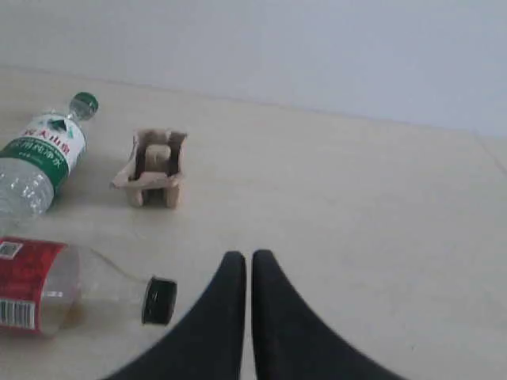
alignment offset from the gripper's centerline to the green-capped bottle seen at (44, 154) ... Left by 19.6 cm; down by 4.3 cm
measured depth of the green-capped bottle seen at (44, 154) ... 37.8 cm
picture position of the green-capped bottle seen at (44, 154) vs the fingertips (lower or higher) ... Higher
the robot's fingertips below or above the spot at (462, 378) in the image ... Above
